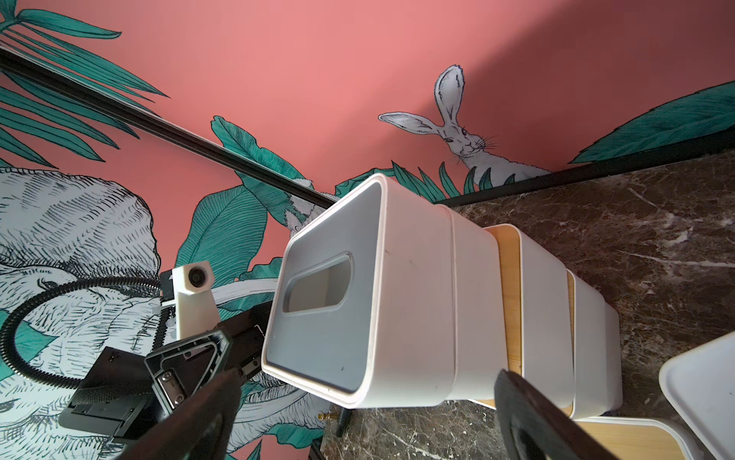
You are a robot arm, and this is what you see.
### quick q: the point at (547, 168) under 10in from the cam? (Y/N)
N

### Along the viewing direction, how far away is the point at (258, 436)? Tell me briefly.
29.7in, roughly.

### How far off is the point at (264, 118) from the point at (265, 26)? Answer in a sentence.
I'd say 8.7in.

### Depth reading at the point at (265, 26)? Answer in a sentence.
The camera is 14.1in from the point at (265, 26).

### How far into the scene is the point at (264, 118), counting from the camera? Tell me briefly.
Estimated at 22.2in.

